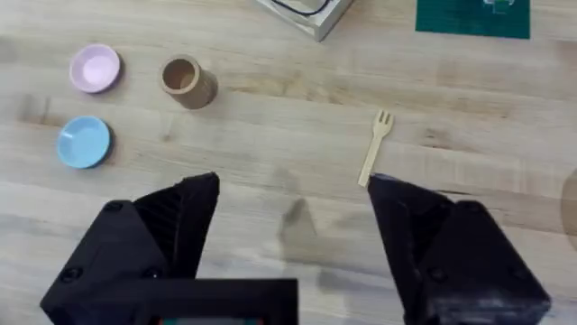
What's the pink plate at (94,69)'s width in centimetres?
8.3cm
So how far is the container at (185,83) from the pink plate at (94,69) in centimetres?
16.0cm
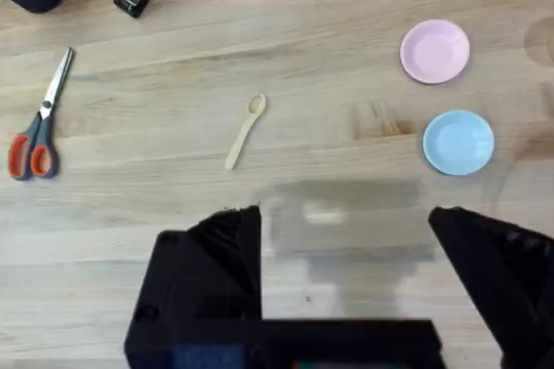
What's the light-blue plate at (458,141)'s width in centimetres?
8.0cm
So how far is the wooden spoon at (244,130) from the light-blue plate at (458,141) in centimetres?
26.6cm
